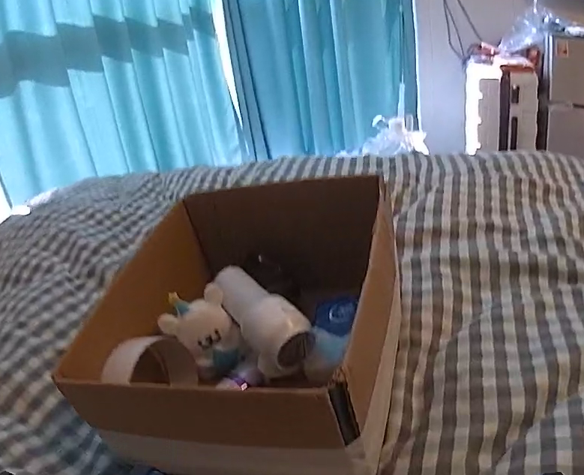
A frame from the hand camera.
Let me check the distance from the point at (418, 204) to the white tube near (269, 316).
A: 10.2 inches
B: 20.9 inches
A
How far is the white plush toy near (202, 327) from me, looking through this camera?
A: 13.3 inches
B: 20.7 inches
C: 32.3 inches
A
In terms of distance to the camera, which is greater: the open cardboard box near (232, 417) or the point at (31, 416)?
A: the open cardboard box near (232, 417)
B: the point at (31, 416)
B
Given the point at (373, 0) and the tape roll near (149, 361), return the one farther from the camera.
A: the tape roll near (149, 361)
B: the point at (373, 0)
B
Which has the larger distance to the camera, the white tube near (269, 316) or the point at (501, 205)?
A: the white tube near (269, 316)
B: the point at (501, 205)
B
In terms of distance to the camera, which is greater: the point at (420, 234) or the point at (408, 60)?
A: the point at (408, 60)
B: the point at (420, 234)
A
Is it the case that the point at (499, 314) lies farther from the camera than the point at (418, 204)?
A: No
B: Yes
A
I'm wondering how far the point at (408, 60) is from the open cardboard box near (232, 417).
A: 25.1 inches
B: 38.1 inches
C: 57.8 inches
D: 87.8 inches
D
